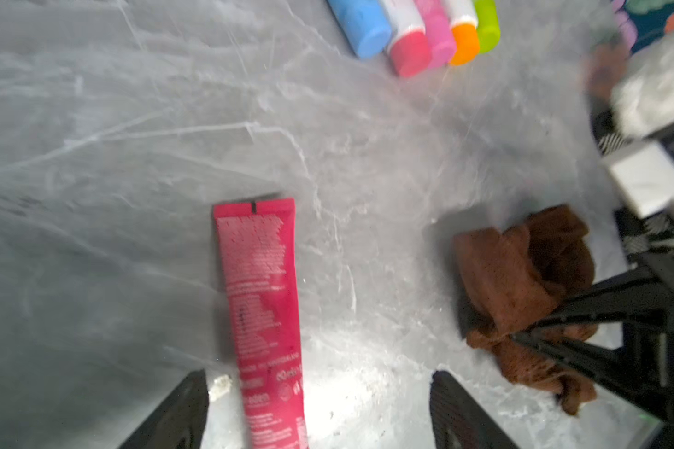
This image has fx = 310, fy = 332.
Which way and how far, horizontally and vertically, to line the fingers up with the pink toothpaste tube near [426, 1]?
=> right: 8.0 cm and up: 11.6 cm
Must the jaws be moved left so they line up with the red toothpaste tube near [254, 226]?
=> yep
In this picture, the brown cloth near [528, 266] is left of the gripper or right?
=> right
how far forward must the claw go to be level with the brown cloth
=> about 10.1 cm
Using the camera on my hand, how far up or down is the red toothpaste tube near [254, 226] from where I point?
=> up: 0.7 cm
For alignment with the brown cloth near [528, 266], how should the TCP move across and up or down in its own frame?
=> right: 13.1 cm and down: 3.3 cm
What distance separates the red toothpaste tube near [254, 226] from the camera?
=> about 16.4 cm
